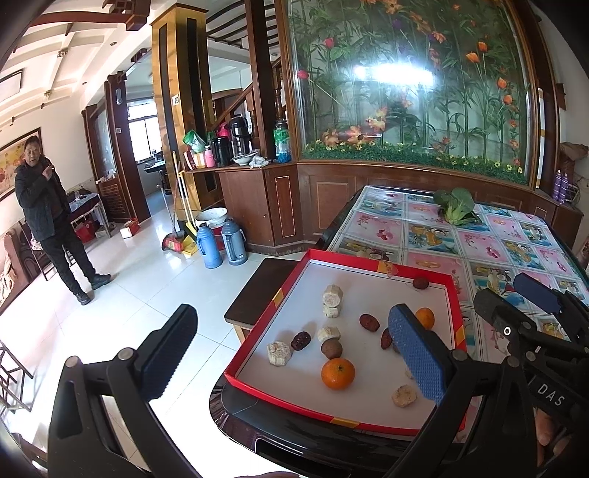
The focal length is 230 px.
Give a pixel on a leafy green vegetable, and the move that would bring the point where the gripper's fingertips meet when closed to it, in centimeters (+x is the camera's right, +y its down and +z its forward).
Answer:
(455, 206), offset (43.7, -13.2, 35.7)

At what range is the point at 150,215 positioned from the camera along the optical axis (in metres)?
3.096

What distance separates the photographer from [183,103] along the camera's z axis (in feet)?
5.065

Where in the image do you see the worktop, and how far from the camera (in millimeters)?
(438,235), 470 millimeters

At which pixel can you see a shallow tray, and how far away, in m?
(258, 327), 0.261 m

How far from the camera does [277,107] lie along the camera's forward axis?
150.4cm

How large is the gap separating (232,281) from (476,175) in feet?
6.069

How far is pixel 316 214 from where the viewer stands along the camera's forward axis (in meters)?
1.668

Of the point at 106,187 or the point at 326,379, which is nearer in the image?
the point at 326,379

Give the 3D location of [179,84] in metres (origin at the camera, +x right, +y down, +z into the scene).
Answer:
(-0.978, -1.377, 1.436)

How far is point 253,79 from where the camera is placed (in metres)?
1.294

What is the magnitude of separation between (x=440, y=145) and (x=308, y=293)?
1.416 meters

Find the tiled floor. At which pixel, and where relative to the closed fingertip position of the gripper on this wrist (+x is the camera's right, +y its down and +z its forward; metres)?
[147,279], offset (-1.250, 0.290, 1.530)

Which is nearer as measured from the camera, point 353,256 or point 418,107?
point 353,256

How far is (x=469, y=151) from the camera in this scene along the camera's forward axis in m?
1.056

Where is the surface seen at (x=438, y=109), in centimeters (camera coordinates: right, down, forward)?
(92.7, -83.9, 102.1)

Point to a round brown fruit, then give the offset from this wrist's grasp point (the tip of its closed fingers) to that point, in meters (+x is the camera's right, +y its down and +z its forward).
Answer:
(331, 348), offset (0.045, 0.086, 0.104)

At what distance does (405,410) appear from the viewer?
0.166 meters

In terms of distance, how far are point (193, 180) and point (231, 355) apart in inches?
60.09

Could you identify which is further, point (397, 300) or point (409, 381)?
point (397, 300)

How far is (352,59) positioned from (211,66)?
159.32 inches

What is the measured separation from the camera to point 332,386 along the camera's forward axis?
191 mm
